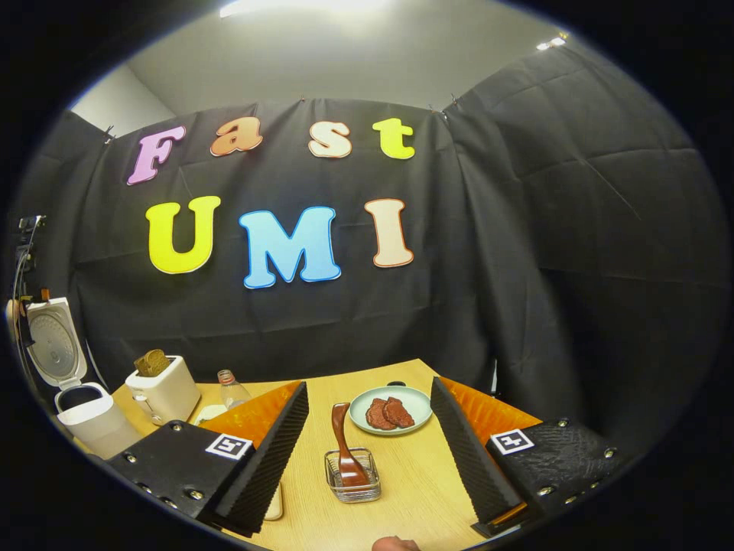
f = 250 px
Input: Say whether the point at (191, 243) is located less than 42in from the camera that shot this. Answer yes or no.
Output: yes
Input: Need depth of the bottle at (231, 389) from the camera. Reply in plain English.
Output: 14in or so.
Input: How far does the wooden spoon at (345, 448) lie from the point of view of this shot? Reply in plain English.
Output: 11in from the camera.
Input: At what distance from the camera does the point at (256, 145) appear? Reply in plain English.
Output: Somewhere near 32in.
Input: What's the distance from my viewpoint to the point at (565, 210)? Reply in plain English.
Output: 23in from the camera.
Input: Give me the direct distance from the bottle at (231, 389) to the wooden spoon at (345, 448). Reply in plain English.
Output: Roughly 10in.
